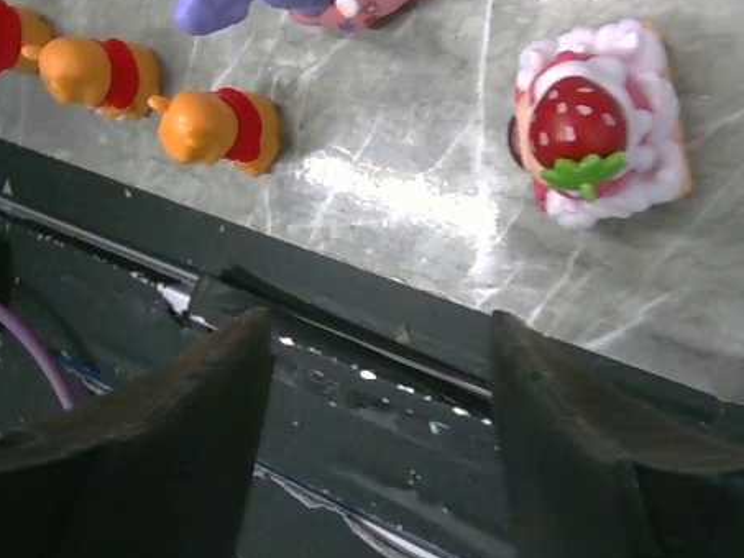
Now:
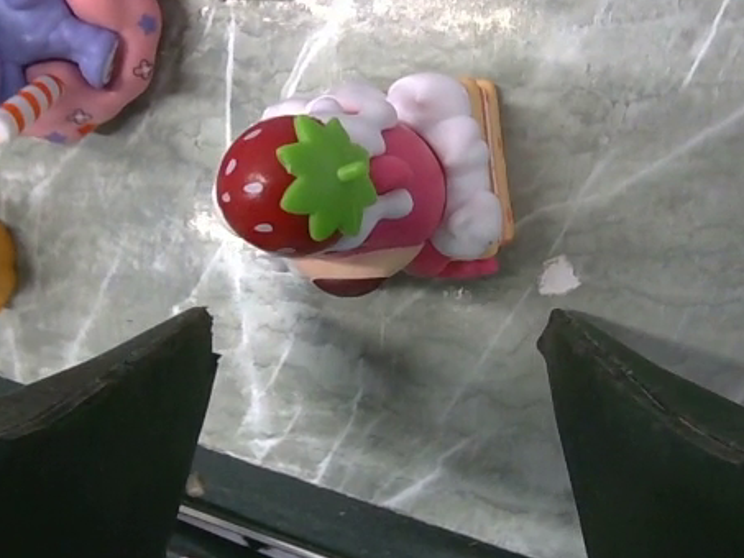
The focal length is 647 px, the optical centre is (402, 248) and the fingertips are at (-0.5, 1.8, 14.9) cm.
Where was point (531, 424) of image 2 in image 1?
[728, 282]
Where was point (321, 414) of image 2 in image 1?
[539, 268]
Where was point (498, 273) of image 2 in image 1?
[716, 154]
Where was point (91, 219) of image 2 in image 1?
[351, 99]
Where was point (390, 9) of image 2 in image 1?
out of view
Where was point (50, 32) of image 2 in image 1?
out of view
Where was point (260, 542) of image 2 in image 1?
[453, 383]
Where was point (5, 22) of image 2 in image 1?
out of view
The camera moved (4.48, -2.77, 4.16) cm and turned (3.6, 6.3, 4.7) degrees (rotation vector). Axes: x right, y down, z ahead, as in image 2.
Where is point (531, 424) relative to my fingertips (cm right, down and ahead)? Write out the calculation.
Same point in image 1: (728, 282)
Lens distortion: small
Without the rotation = (728, 282) rotated by (-3.6, -6.3, -4.7) degrees = (647, 297)
Shift in y = 297 - 424 = -127 px
Pixels from centre = 297 - 248 = 49 px
Depth = (focal length × move down - pixels from centre × move ahead) / shift = (647 × (-2.77) - 49 × 4.16) / (-127) = (-1792.19 - 203.84) / (-127) = -1996.03 / (-127) = 15.7 cm
Right of the camera = (x - centre x) × depth / focal length = (531 - 402) × 15.7 / 647 = 3.1 cm
Down from the camera = (y - centre y) × depth / focal length = (424 - 248) × 15.7 / 647 = 4.3 cm
Offset = (right, down, depth) - fingertips = (3.1, 4.3, 15.7) - (-0.5, 1.8, 14.9) = (3.6, 2.5, 0.8) cm
Between the fingers? no
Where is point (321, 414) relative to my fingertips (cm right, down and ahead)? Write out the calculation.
Same point in image 1: (539, 268)
Lens distortion: small
Without the rotation = (539, 268) rotated by (-3.6, -6.3, -4.7) degrees = (469, 300)
Shift in x = 469 - 321 = 148 px
Pixels from centre = 469 - 402 = 67 px
Depth = (focal length × move right - pixels from centre × move ahead) / shift = (647 × 4.48 - 67 × 4.16) / 148 = (2898.56 - 278.72) / 148 = 2619.84 / 148 = 17.7 cm
Right of the camera = (x - centre x) × depth / focal length = (321 - 402) × 17.7 / 647 = -2.2 cm
Down from the camera = (y - centre y) × depth / focal length = (414 - 248) × 17.7 / 647 = 4.5 cm
Offset = (right, down, depth) - fingertips = (-2.2, 4.5, 17.7) - (-0.5, 1.8, 14.9) = (-1.7, 2.7, 2.8) cm
Between the fingers? no
